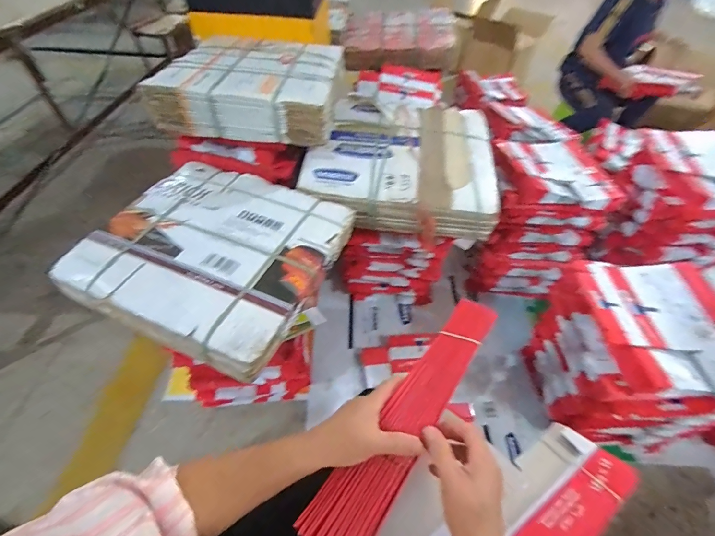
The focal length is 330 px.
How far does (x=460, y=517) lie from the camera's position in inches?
12.39

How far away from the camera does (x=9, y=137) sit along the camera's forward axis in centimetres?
166.6

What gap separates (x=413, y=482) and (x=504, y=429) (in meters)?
0.659

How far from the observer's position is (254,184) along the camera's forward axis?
83.2 centimetres

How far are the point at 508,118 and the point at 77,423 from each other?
198.0 cm

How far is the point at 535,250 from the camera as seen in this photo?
1.157m

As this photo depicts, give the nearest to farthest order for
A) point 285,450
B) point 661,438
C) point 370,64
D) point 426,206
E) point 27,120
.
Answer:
point 285,450 → point 426,206 → point 661,438 → point 370,64 → point 27,120

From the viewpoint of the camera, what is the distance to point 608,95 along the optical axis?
5.730 ft

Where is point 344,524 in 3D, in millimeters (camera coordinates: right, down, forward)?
(-13, 261, 336)

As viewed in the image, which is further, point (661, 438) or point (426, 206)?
point (661, 438)

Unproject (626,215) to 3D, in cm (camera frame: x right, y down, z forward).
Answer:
(95.5, -18.6, 116.9)

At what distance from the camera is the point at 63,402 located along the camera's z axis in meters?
1.019

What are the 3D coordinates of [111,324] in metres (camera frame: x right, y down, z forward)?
(-0.816, 0.187, 1.093)

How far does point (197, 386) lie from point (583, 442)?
94.2 cm

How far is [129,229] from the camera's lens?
0.734 metres

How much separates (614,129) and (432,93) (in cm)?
98.3

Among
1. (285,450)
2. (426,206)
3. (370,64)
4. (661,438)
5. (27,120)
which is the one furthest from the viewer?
(27,120)

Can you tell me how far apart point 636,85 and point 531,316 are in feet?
4.402

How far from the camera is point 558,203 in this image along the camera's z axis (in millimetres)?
1006

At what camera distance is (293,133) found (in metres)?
0.825

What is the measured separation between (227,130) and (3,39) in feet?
3.471

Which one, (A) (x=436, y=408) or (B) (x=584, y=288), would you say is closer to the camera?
(A) (x=436, y=408)

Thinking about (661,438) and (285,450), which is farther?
(661,438)
